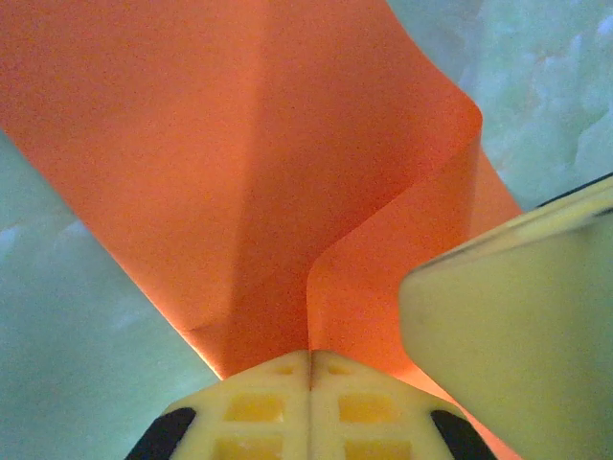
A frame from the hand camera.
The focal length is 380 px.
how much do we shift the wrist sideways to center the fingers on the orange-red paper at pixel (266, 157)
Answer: left: 0.012 metres
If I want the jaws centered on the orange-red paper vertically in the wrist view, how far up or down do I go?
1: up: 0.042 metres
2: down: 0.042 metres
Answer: 1
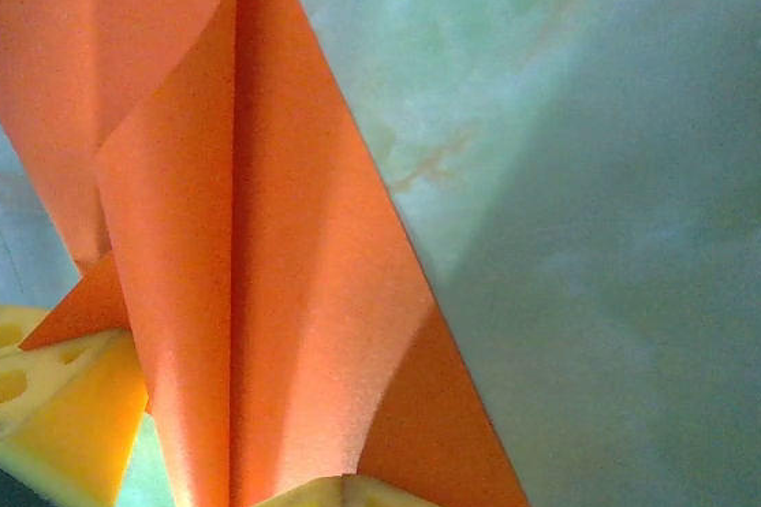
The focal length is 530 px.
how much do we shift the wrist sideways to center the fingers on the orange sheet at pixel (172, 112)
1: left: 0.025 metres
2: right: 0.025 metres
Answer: 1
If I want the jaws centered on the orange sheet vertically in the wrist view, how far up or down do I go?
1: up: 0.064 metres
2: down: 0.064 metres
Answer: 1
